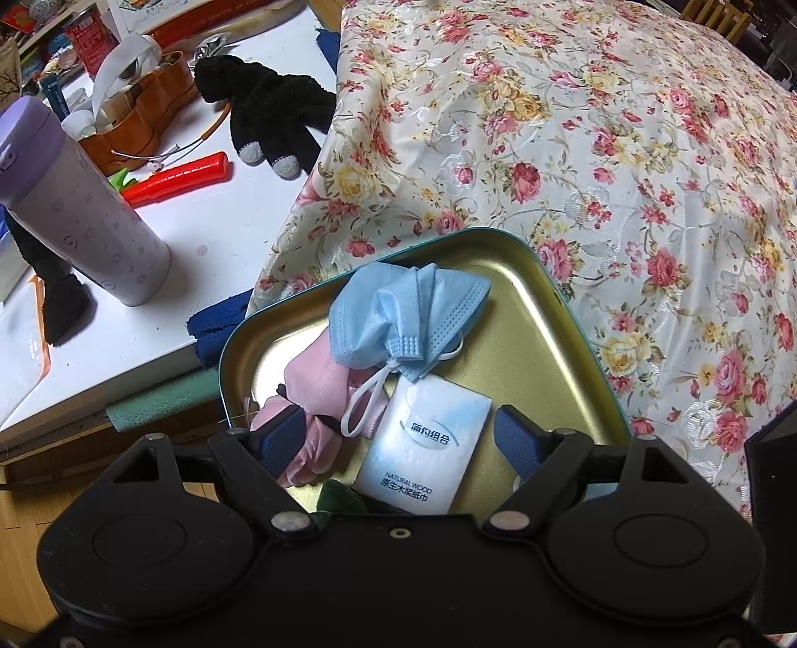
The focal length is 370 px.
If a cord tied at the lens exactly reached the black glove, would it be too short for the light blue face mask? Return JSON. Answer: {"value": "no"}
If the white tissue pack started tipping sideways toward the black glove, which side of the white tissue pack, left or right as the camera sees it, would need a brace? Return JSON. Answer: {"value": "left"}
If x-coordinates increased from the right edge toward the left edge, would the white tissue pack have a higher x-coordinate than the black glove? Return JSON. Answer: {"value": "no"}
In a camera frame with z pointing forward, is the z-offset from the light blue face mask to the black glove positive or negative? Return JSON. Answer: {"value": "positive"}
